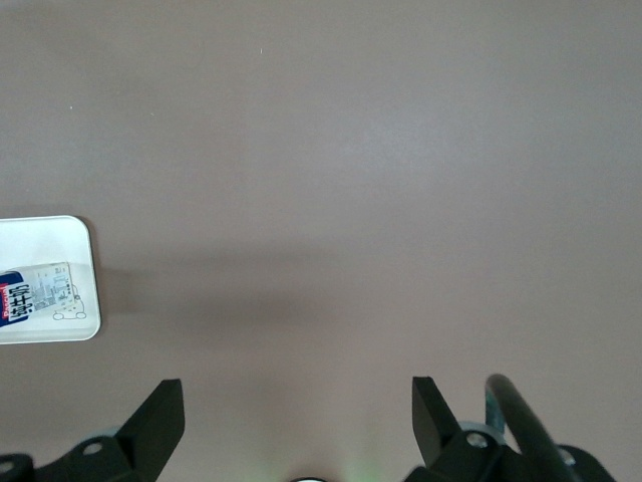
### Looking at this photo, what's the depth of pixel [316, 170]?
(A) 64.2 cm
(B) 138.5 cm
(A) 64.2 cm

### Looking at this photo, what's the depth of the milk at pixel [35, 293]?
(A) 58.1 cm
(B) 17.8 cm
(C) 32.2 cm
(A) 58.1 cm

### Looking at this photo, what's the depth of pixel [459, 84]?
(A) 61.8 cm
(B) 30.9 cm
(A) 61.8 cm

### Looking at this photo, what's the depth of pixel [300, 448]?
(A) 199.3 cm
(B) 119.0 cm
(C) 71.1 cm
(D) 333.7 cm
(C) 71.1 cm

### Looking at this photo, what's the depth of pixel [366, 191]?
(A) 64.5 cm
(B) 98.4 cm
(A) 64.5 cm

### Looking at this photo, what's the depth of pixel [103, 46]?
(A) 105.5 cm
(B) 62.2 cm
(B) 62.2 cm

